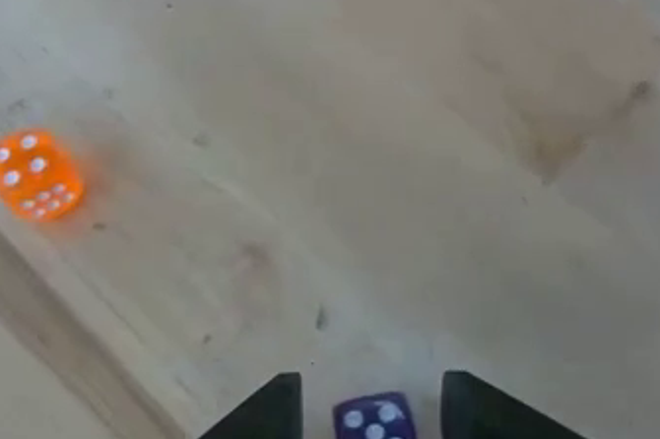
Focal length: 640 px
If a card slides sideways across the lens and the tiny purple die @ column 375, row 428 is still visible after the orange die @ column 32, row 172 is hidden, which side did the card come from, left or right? left
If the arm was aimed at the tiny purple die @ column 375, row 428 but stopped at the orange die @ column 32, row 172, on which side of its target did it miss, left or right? left
